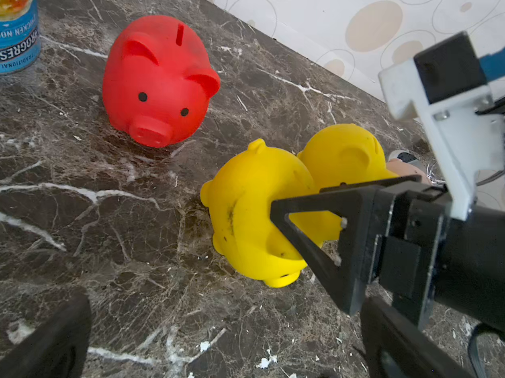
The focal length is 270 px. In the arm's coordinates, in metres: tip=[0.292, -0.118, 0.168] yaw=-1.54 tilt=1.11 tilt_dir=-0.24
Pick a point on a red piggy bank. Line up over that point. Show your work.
Red piggy bank: at (161, 78)
Going straight down, the gripper lands at: (126, 329)
Gap right in the image ≈ -0.024 m, after correcting for the viewing angle (in raw pixels, the point is right of the landing spot)
Gap up in the image ≈ 0.160 m
Image right, in the arm's axes = (cos(yaw), sin(yaw)) = (cos(-1.54), sin(-1.54)) = (0.031, -1.000)
Image up, in the arm's axes = (-sin(yaw), cos(yaw)) = (1.000, 0.031)
Move = gap right × image right + gap up × image up = -0.024 × (0.031, -1.000) + 0.160 × (1.000, 0.031) = (0.159, 0.029) m
Goal = tip + move = (0.292, -0.118) + (0.159, 0.029) = (0.451, -0.089) m
Distance to move = √(0.159² + 0.029²) = 0.162 m
Lined up before moving (within 0.02 m)? 0.162 ≥ 0.02, so no
